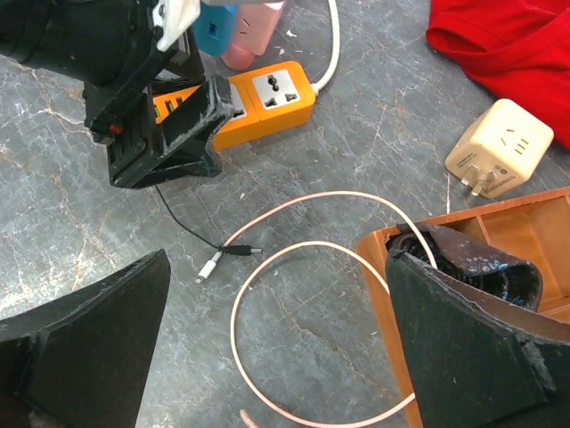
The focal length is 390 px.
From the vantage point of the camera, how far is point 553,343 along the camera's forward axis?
61 millimetres

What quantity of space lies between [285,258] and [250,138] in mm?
111

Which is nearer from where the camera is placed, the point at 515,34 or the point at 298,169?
the point at 298,169

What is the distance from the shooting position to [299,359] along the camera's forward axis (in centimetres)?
29.8

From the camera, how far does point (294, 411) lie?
287mm

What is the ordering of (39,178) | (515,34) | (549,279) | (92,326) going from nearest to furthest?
1. (92,326)
2. (39,178)
3. (549,279)
4. (515,34)

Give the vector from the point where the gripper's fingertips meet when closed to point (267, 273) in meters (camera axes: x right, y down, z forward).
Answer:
(-0.011, 0.031, 0.166)

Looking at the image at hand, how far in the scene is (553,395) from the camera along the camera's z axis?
0.196 ft

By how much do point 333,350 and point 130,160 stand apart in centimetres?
20.6

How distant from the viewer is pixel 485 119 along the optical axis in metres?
0.325

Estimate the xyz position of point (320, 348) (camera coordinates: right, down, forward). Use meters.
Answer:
(0.028, 0.106, 0.303)

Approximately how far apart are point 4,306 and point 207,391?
16.6 cm

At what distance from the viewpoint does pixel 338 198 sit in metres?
0.344

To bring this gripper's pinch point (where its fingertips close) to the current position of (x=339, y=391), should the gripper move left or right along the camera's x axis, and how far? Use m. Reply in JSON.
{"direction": "right", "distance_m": 0.045}

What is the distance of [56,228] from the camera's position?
306 mm

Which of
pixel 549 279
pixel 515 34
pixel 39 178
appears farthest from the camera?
pixel 515 34

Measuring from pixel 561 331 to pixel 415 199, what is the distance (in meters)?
0.289

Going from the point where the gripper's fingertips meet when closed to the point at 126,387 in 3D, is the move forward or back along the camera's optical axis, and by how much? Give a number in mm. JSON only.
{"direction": "back", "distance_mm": 42}

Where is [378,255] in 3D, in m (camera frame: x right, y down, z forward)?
(0.070, 0.031, 0.289)

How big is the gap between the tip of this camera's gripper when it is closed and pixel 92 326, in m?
0.075

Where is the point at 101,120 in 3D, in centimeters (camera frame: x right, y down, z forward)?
(-10.6, -5.4, 22.0)

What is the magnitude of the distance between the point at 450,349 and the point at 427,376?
2.0 cm

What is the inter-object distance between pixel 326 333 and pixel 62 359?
252 millimetres

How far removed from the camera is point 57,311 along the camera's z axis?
86 mm

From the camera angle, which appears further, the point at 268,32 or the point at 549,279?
the point at 549,279

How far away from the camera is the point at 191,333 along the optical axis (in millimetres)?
294

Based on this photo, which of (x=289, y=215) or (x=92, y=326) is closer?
(x=92, y=326)
